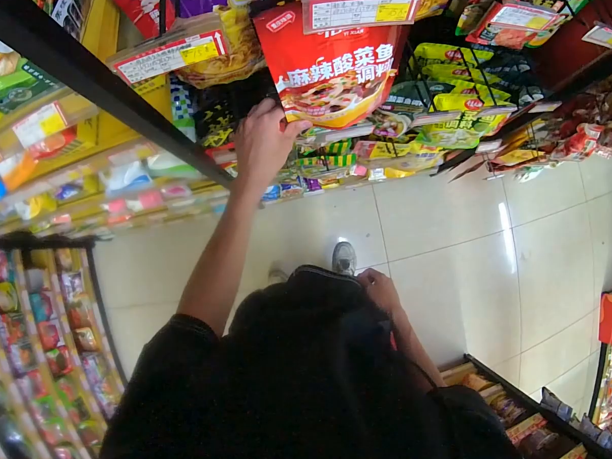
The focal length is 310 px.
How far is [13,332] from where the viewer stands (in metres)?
0.805

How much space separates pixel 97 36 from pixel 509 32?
0.667 meters

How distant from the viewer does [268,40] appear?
286 mm

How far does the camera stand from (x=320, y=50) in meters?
0.311

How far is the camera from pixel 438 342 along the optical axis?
153.7 centimetres

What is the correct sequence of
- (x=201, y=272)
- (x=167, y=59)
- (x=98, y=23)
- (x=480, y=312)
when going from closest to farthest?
(x=167, y=59) → (x=98, y=23) → (x=201, y=272) → (x=480, y=312)

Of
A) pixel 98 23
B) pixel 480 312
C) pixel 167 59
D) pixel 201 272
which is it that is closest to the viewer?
pixel 167 59

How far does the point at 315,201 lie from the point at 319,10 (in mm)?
1327

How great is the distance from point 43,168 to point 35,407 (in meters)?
1.046

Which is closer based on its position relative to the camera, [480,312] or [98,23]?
[98,23]

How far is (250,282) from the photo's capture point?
1479 mm

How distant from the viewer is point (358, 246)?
155.1cm

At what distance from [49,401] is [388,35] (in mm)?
1592

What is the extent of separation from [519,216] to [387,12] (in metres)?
1.836

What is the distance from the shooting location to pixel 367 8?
20.0 cm

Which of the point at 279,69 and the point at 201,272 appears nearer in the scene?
the point at 279,69

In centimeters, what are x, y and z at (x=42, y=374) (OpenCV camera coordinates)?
(-107.0, 63.4, 83.9)

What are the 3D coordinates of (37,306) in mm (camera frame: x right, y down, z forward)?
(-1175, 367, 969)

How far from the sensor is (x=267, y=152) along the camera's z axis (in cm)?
43.0

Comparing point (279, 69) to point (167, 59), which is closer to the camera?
point (167, 59)

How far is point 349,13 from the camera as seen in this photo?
0.204 meters

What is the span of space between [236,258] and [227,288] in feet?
0.146

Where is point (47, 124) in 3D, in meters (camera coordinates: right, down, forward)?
(-0.313, -0.123, 0.267)
